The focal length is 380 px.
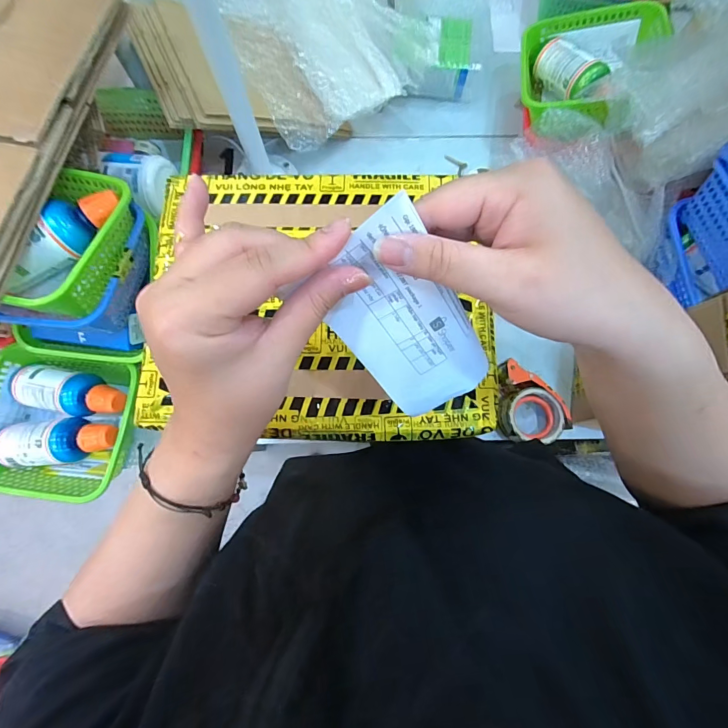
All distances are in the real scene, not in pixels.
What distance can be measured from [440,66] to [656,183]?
1.438 ft

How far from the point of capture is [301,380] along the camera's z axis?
0.320 meters

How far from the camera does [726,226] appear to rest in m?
0.530

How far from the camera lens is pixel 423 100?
78.8cm

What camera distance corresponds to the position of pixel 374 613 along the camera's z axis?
181 mm

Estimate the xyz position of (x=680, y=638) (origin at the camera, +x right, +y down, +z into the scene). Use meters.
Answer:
(0.137, 0.119, 0.166)

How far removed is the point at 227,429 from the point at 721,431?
0.896 ft

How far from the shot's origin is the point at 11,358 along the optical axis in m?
0.606

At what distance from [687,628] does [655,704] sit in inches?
1.52

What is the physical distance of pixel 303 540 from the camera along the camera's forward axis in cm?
21.9

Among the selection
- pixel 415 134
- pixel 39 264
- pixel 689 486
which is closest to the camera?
pixel 689 486

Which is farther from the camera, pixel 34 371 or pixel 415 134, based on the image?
pixel 415 134

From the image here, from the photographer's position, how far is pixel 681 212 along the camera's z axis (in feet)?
1.968

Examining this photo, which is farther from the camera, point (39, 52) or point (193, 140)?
point (193, 140)

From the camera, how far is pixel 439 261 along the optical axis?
172 millimetres

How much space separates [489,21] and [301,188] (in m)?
0.833

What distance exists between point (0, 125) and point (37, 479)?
48.8cm

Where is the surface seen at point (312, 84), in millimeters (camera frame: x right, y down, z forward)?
(-89, -482, 662)

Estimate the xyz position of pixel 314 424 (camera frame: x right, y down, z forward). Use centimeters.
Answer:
(-4.1, 4.9, 31.3)

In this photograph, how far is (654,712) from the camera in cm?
14.7

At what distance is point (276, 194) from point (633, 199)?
582 millimetres

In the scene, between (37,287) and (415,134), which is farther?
(415,134)

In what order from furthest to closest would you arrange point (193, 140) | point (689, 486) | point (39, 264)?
1. point (193, 140)
2. point (39, 264)
3. point (689, 486)
